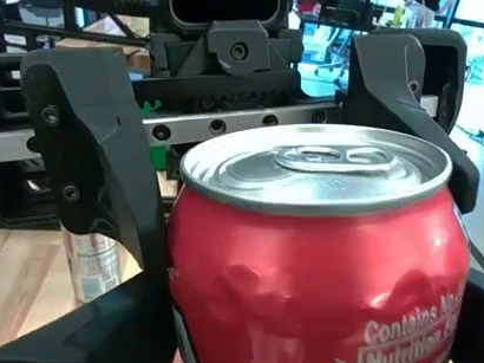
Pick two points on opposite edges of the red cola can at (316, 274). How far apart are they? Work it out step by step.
True size ≈ 5.7 cm
Opposite edges: (172, 274), (466, 274)
Size in the image = 466 − 172 = 294 px
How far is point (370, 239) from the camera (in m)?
0.07
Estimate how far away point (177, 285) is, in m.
0.07
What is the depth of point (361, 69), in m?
0.13
